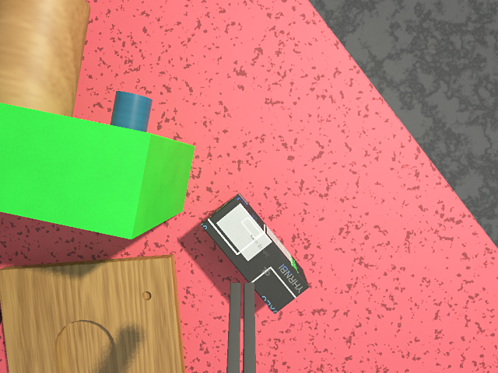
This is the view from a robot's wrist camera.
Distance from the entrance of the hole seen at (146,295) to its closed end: 0.4 cm
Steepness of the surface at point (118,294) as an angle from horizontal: 0°
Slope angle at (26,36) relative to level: 20°
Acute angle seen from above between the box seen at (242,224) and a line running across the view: 50°
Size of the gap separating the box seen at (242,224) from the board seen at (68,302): 3.8 cm
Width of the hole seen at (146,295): 0.7 cm
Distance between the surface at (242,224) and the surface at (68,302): 14.5 cm
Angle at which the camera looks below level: 86°
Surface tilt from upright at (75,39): 8°
